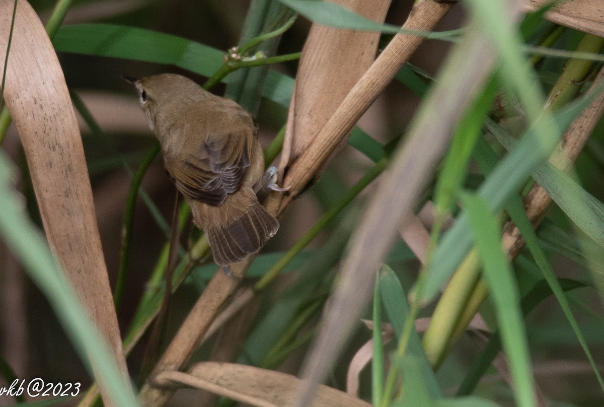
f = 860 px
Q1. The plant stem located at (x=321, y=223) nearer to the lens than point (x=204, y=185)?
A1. yes

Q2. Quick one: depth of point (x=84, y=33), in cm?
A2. The camera is 47.6 centimetres from point (x=84, y=33).

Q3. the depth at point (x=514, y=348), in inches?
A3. Looks like 11.3 inches.

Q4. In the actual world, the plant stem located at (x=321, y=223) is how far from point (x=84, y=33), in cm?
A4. Roughly 16.9 centimetres.

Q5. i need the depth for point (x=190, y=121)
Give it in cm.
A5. 58.0 centimetres.

